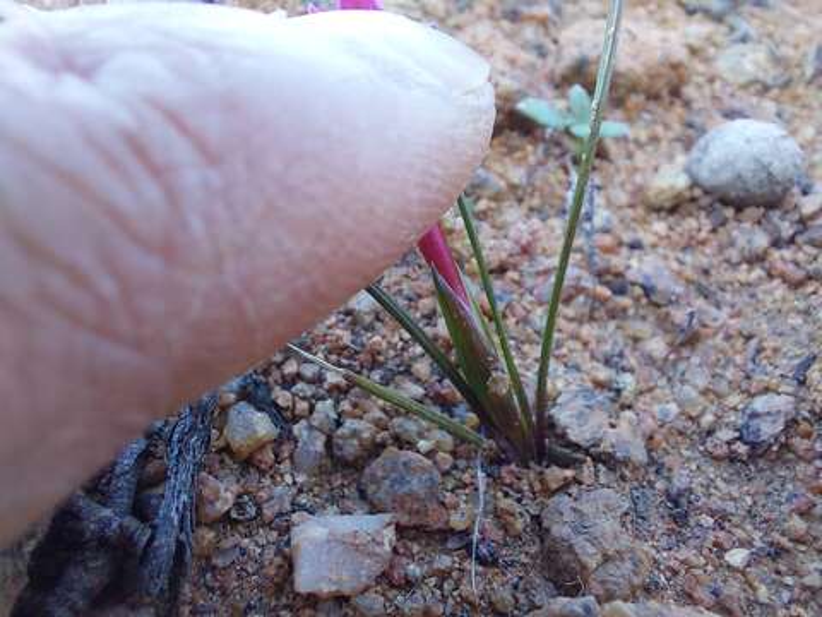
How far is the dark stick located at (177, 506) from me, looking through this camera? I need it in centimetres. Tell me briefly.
Approximately 11.4cm.
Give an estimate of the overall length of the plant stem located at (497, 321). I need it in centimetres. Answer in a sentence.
It comes to about 2.5cm.
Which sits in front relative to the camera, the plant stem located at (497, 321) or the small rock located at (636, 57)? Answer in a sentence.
The plant stem is in front.
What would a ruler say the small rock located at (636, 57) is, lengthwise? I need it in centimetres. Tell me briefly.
around 1.7cm
